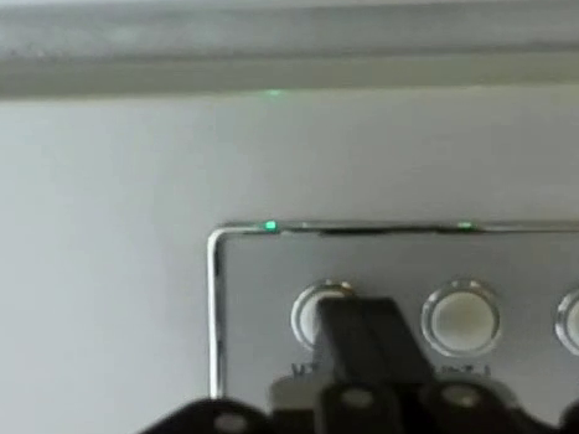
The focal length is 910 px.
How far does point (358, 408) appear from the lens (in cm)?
12.5

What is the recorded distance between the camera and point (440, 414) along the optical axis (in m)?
0.125

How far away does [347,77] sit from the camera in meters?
0.186

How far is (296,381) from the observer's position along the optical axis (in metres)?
0.184

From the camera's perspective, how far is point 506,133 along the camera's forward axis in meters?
0.182

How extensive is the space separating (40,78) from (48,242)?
3.6cm

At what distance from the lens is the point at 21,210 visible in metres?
0.190

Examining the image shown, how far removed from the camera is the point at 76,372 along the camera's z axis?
193 millimetres

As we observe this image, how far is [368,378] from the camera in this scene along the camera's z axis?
0.444ft

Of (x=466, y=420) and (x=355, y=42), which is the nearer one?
(x=466, y=420)

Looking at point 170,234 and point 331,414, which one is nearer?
point 331,414

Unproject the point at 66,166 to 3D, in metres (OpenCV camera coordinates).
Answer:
(-0.047, -0.011, 0.188)

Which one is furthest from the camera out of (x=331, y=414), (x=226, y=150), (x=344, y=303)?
(x=226, y=150)

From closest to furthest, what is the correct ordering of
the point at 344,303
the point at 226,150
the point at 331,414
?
1. the point at 331,414
2. the point at 344,303
3. the point at 226,150

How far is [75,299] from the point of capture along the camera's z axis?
192 millimetres

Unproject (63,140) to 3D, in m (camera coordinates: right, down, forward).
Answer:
(-0.048, -0.016, 0.188)

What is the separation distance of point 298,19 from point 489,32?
38 millimetres

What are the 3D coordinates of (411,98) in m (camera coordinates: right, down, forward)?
(0.023, -0.023, 0.182)

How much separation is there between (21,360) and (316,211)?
0.236ft

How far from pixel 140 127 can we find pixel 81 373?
0.055 metres

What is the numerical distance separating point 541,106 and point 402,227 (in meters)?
0.035

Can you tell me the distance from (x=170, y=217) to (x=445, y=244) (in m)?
0.056
